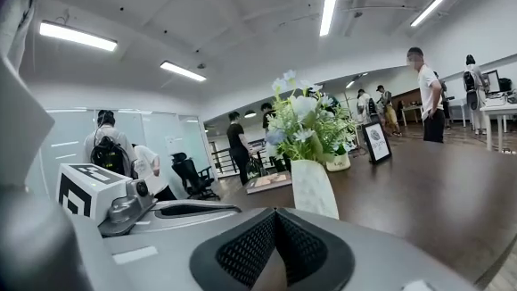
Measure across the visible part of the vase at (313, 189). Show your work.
True size ≈ 6.3 cm
Edge pixels: (293, 192), (332, 188)
Apparent size = √((332 − 293)² + (192 − 188)²) = 39 px
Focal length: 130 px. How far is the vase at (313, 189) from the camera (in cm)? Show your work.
Depth = focal length × true size ÷ apparent size = 130 × 6.3 ÷ 39 = 21.0 cm
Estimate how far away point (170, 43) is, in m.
2.158
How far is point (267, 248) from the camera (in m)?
0.083
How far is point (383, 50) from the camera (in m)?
3.032
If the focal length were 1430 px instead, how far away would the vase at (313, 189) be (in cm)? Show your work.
Depth = focal length × true size ÷ apparent size = 1430 × 6.3 ÷ 39 = 231.0 cm
